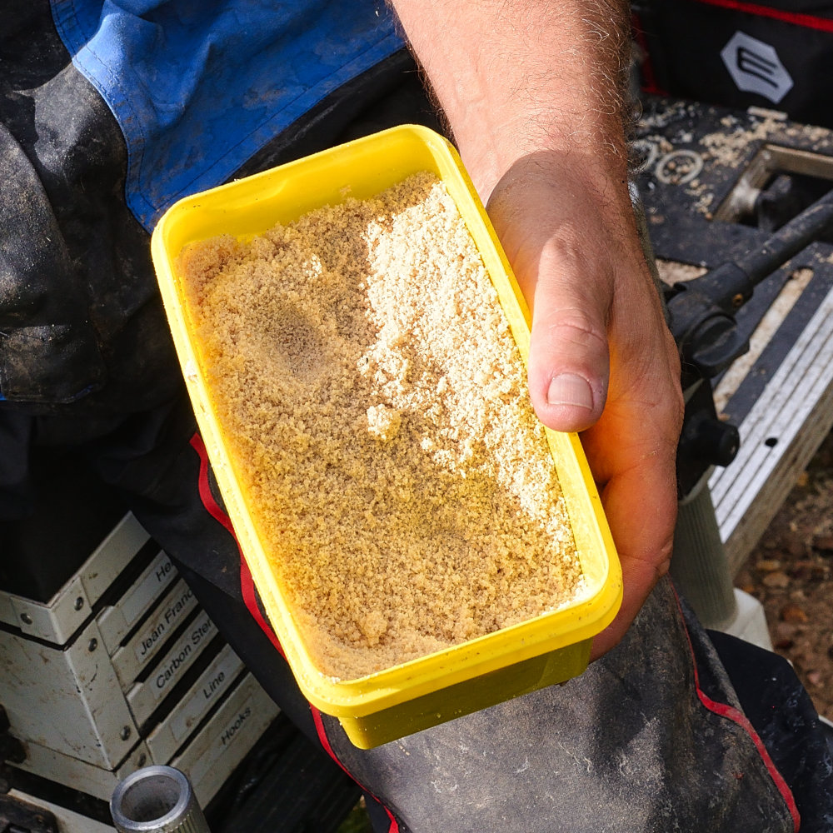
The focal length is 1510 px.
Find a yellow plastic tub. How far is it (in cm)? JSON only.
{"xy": [593, 541], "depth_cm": 48.1}
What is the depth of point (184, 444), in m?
0.63
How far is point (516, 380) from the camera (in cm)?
50.5
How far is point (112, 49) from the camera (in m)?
0.57
